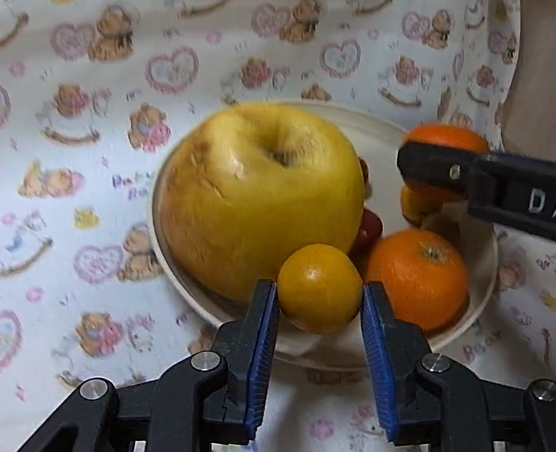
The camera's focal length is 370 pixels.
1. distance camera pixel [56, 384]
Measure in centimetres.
13.7cm
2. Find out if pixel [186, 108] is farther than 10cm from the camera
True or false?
true
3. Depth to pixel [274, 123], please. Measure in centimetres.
14.9cm
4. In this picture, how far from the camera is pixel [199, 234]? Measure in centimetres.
13.6cm
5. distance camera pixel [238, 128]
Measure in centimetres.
13.8cm
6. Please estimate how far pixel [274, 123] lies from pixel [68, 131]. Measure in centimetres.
16.1cm
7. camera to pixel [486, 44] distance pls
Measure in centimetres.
31.3cm
